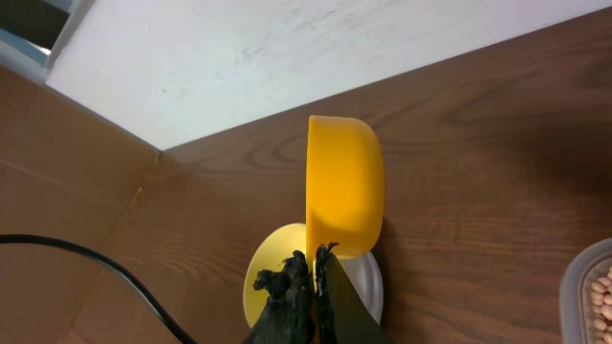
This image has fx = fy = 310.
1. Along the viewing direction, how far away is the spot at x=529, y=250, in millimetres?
266 mm
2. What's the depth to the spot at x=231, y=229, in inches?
22.3 in
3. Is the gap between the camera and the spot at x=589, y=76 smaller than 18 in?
Yes
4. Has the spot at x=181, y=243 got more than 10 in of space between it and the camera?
Yes
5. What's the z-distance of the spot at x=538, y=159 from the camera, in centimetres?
29.7 cm
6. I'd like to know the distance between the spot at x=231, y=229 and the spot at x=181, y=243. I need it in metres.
0.168 m
